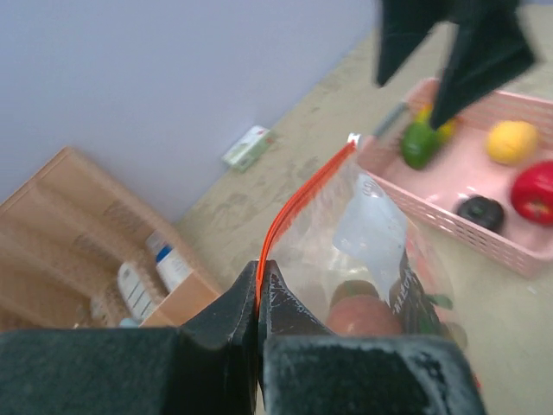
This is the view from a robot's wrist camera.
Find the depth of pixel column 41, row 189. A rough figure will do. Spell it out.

Fifty-seven centimetres

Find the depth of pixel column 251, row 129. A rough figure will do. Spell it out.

Seventy-eight centimetres

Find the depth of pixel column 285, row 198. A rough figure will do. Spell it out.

Sixty-six centimetres

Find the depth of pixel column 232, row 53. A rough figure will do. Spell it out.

Sixty-nine centimetres

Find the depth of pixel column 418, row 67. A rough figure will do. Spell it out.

Seventy centimetres

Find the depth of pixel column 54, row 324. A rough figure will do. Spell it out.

Fifty-eight centimetres

